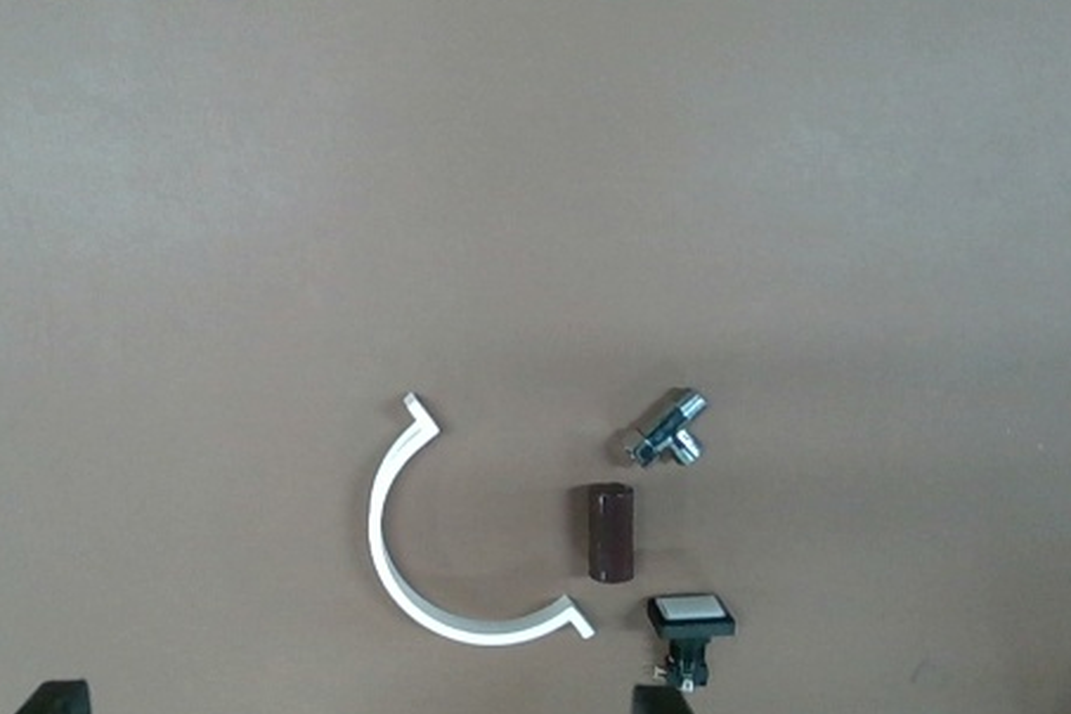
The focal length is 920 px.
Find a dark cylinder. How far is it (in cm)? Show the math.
Location: (608, 497)
Opposite edges: (609, 483), (609, 582)
Size in pixels = 582 - 483 = 99 px
Physical size ≈ 6.5 cm
Distance = focal length * physical size / size in pixels = 920 * 6.5 / 99 = 60.4 cm
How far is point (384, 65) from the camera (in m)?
0.568
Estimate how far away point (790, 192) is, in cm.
58.9
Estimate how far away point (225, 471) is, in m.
0.602
